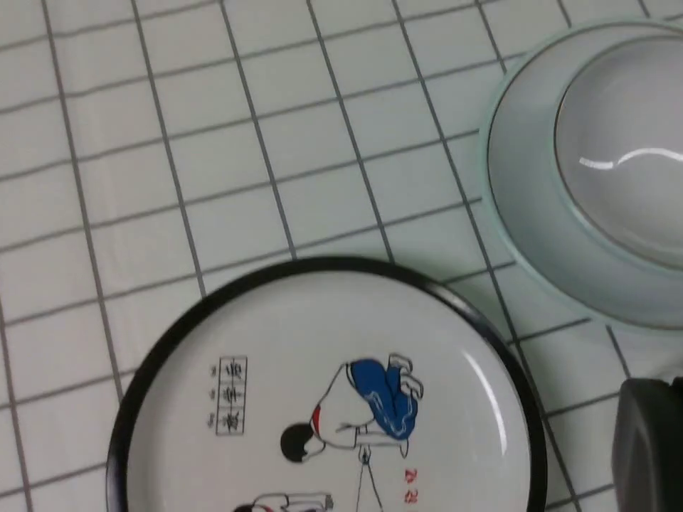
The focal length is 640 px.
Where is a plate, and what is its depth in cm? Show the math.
Location: (328, 395)
Opposite edges: (130, 384), (528, 384)
Size in pixels = 528 - 130 = 398 px
Actual size ≈ 17.7 cm
Depth = focal length * actual size / size in pixels = 640 * 17.7 / 398 = 28.5 cm
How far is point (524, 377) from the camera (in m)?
0.295
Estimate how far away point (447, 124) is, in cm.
35.4
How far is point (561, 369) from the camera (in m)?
0.319
